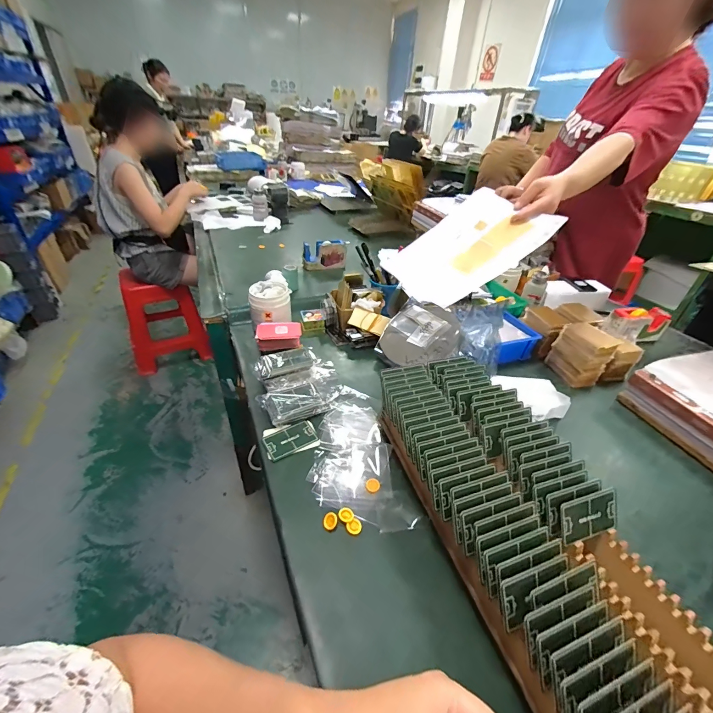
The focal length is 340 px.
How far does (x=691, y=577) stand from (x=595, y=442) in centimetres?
21.2

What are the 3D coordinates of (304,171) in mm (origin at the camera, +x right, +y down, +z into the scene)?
(-360, -1277, 2317)

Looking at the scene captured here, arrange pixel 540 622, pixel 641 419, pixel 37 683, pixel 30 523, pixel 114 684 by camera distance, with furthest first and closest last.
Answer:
pixel 30 523, pixel 641 419, pixel 540 622, pixel 114 684, pixel 37 683

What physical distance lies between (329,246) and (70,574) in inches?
50.94

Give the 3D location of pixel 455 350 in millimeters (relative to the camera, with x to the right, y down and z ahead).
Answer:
(203, -13, 683)

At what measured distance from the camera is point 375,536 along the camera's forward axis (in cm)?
45.0

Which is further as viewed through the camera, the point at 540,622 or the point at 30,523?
the point at 30,523

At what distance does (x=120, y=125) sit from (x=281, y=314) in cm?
144.4

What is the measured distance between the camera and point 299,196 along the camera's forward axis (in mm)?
1715

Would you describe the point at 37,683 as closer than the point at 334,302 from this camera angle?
Yes

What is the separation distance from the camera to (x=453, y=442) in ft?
1.472

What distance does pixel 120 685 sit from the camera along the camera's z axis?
0.687ft

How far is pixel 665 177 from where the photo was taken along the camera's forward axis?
205.2 centimetres

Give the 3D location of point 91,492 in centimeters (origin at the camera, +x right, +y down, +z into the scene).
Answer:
(-100.6, 51.7, 127.0)

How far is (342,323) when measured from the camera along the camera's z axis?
82.4cm

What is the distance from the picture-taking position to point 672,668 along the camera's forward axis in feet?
0.981

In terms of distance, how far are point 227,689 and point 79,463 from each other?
5.072ft

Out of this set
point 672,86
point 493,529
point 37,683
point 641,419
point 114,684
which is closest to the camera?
point 37,683

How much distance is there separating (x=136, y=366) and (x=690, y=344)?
236.2 centimetres

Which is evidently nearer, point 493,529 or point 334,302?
point 493,529

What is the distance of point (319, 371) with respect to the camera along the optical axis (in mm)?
685

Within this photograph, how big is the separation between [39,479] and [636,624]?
6.018ft

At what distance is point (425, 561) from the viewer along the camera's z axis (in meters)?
0.433
